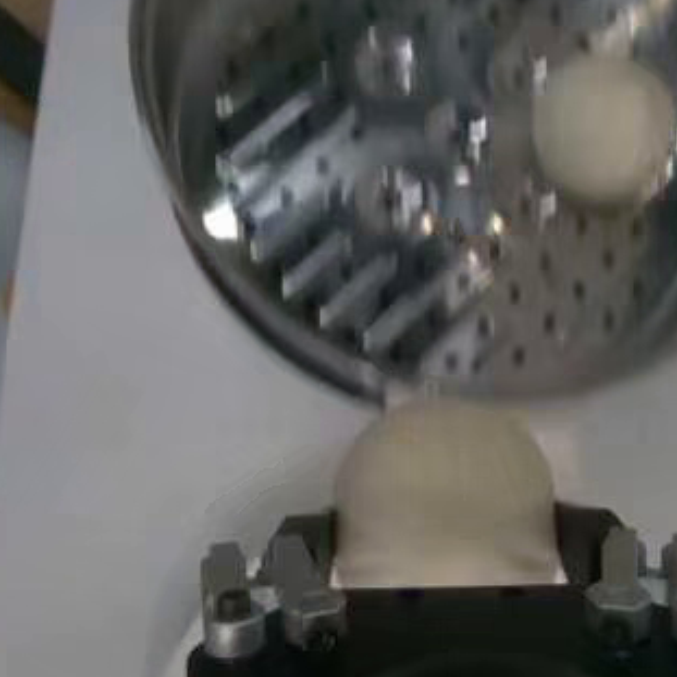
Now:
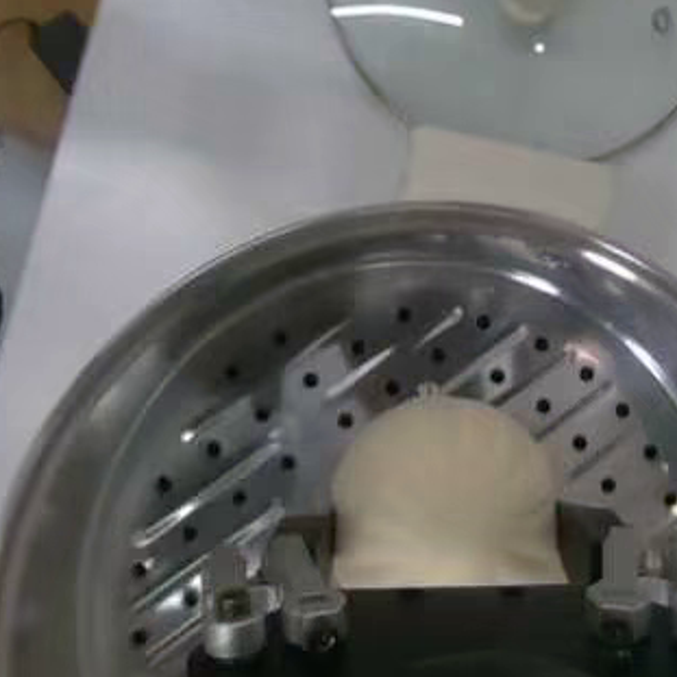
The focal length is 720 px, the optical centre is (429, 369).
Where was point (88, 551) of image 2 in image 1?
[182, 108]
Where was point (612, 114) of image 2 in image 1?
out of view
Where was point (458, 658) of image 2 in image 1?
on the gripper
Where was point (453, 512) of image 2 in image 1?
moved
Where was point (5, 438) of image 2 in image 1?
[52, 191]
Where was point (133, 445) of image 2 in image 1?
[204, 31]
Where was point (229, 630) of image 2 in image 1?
on the gripper
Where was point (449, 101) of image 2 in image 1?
out of view
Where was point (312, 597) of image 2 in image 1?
on the gripper
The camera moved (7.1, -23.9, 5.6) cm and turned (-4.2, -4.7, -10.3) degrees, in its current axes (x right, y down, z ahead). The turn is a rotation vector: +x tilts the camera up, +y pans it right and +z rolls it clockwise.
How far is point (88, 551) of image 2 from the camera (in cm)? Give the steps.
Same point in image 1: (182, 108)
Lens distortion: small
Without the rotation = (182, 108) rotated by (4.2, 4.7, 10.3) degrees = (295, 18)
Parallax in y = 18 - 551 = -533 px
Pixels from centre = 18 - 369 = -351 px
Depth = (focal length * move down - pixels from centre * move ahead) / parallax = (720 * (-23.9) - (-351) * 5.6) / (-533) = (-17208 - (-1965.6)) / (-533) = -15242.4 / (-533) = 28.6 cm
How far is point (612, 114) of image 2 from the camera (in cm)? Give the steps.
Same point in image 1: out of view, so can't triangulate
Depth by eye ≈ 48.5 cm
